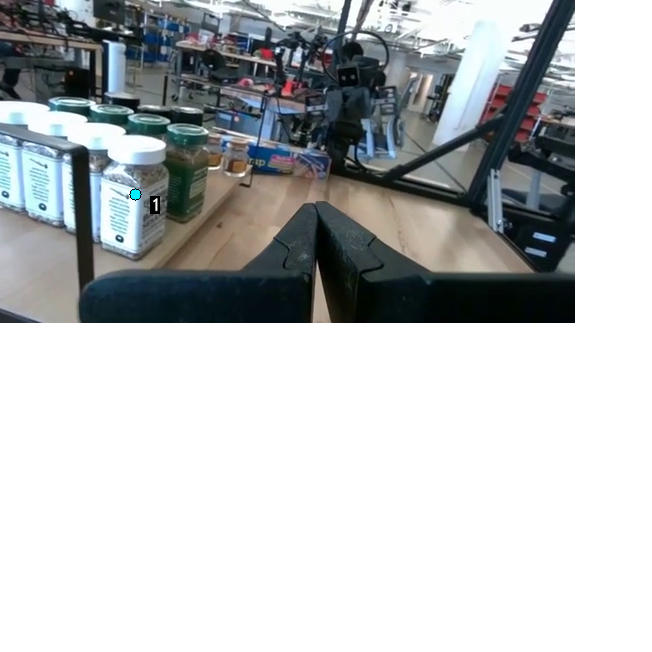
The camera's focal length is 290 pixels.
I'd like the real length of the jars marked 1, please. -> 9.9 cm
